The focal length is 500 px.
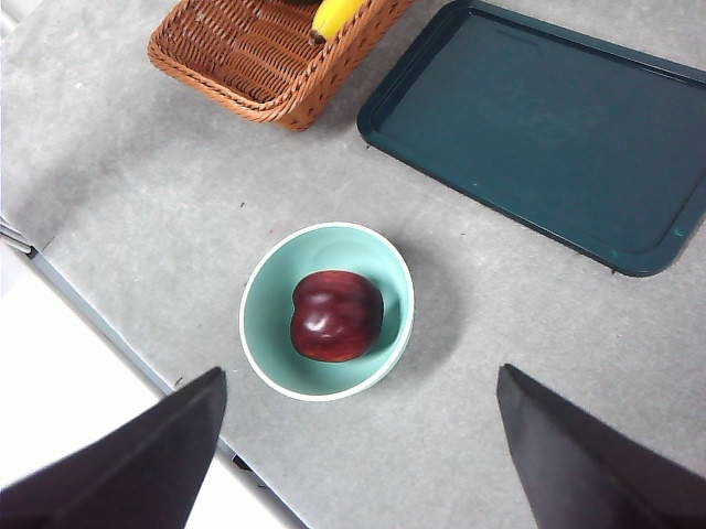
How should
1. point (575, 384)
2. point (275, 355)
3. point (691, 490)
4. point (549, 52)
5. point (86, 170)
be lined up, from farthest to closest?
point (86, 170) > point (549, 52) > point (275, 355) > point (575, 384) > point (691, 490)

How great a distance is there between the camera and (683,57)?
374 millimetres

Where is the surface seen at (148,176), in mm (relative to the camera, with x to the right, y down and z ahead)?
(-209, -84, 488)

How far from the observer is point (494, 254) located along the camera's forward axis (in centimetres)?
35.9

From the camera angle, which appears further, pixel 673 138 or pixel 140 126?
pixel 140 126

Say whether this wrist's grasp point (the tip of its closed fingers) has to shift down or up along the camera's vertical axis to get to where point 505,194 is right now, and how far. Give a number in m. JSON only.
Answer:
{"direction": "up", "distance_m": 0.081}

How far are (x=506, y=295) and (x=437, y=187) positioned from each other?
10.4 centimetres

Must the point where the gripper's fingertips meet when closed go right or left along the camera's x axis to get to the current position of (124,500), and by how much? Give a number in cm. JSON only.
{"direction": "left", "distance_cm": 3.9}

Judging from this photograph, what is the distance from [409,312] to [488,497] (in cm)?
12.1

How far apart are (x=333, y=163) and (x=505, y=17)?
193mm

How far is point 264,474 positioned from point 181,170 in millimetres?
291

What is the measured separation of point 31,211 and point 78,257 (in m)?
0.099

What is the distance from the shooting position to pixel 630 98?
371 millimetres

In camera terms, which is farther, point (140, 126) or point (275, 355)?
point (140, 126)

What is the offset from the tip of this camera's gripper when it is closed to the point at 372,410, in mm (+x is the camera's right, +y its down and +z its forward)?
(6, 72, 220)

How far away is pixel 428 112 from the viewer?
41.9 centimetres

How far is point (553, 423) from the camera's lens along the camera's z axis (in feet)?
0.303

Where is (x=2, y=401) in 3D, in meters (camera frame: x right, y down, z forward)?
(-0.314, 0.121, 0.434)

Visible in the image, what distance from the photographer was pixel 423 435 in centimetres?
32.7

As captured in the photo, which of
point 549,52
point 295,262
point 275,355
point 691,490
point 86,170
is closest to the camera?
point 691,490

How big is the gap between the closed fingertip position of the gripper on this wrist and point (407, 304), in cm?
20.4

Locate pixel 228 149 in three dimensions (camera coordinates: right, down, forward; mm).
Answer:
(-126, -108, 472)

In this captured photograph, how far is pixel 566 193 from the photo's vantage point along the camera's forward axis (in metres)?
0.357

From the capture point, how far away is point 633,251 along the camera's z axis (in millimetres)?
329

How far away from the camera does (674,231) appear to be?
0.324 m

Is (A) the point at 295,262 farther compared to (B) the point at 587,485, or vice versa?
(A) the point at 295,262

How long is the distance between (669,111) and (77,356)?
0.507 meters
